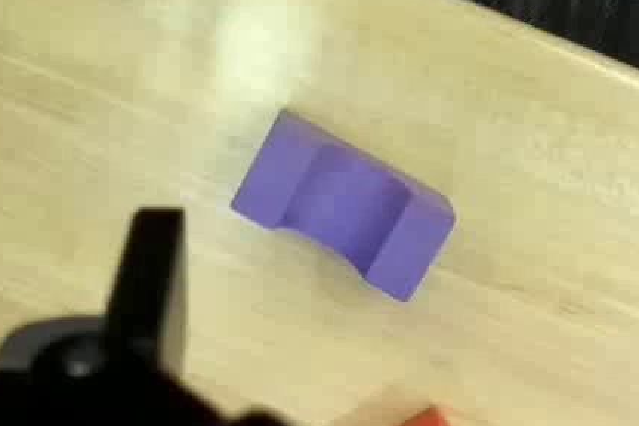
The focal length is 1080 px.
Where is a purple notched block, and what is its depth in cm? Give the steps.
Pixel: (323, 190)
Endpoints: (256, 158), (436, 255)
Size in the image = sqrt((436 - 256)**2 + (255 - 158)**2) = 204 px
True size ~ 7.6 cm
Depth = focal length * true size / size in the image = 1080 * 7.6 / 204 = 40.2 cm
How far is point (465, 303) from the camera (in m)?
0.437
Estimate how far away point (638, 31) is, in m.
1.349
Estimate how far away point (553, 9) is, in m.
1.351
